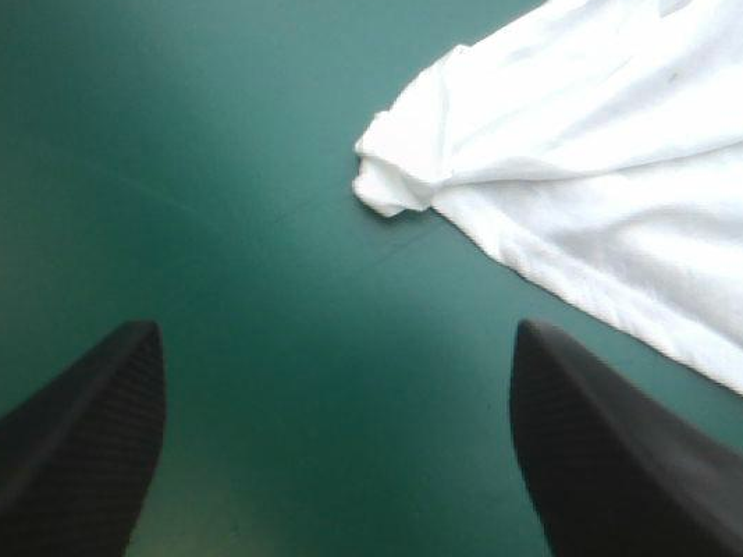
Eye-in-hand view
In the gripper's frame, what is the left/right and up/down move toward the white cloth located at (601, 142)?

Move the gripper 12.2 cm to the right and 2.0 cm down.

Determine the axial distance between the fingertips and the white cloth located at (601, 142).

20.1 cm along the approach axis.

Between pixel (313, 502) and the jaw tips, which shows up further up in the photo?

The jaw tips are further up in the photo.

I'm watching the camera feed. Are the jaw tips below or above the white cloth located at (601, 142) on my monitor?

In the photo, the jaw tips are below the white cloth located at (601, 142).

